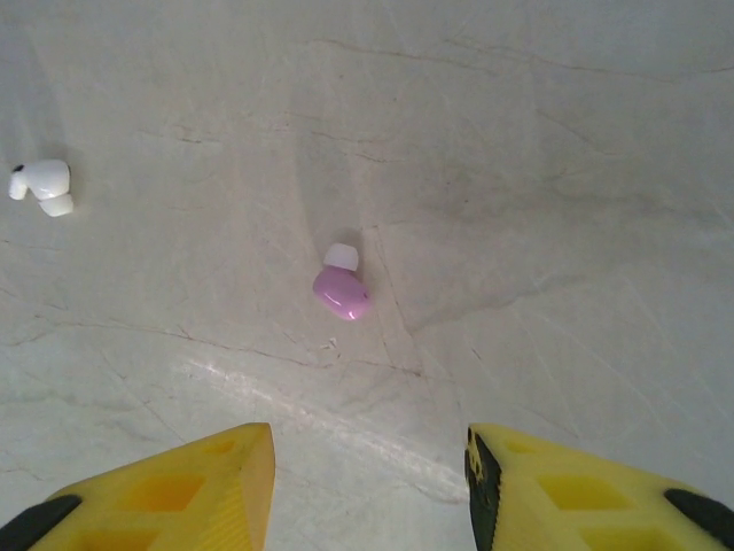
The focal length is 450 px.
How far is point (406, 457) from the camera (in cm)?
17.8
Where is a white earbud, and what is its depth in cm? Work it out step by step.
Position in the image: (47, 178)
Opposite edges: (41, 161), (41, 208)
Size in pixels = 208 - 161 = 47 px
Real size ~ 1.9 cm
Depth = focal length * real size / size in pixels = 450 * 1.9 / 47 = 18.2 cm
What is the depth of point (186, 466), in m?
0.071
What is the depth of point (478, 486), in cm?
8.3
